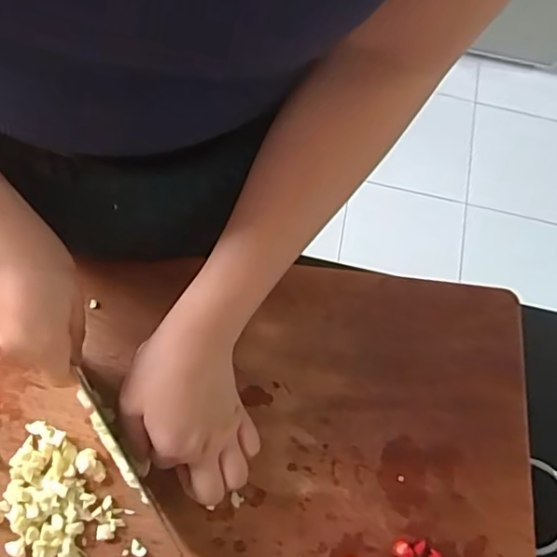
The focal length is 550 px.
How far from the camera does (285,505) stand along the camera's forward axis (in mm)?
409

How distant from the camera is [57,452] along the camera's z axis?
0.377 meters

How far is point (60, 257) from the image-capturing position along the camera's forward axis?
324 millimetres

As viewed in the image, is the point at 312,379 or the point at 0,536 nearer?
the point at 0,536

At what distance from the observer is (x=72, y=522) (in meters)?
0.367

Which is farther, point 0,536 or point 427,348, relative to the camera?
point 427,348

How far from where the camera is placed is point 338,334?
18.16 inches

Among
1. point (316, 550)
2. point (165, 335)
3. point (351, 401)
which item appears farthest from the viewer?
point (351, 401)

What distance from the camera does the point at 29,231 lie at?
31.3cm

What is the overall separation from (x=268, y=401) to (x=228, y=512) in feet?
0.287

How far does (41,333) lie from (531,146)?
1587mm

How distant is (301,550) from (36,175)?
1.050 feet

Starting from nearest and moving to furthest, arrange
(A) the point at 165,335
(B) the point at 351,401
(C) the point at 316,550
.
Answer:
(A) the point at 165,335 → (C) the point at 316,550 → (B) the point at 351,401

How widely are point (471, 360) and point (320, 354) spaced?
0.406 feet

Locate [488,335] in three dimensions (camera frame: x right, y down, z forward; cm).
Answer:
(16.7, 4.8, 48.4)

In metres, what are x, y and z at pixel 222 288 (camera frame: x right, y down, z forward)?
(-0.037, 0.007, 0.351)

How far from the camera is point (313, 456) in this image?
0.425 metres

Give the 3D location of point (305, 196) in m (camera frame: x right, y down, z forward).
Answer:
(0.015, -0.050, 0.351)

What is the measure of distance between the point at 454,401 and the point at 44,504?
1.067 ft

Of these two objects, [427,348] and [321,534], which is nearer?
[321,534]

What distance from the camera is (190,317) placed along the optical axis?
354 mm

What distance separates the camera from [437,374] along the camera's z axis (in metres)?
0.469

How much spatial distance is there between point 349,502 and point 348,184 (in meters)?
0.235
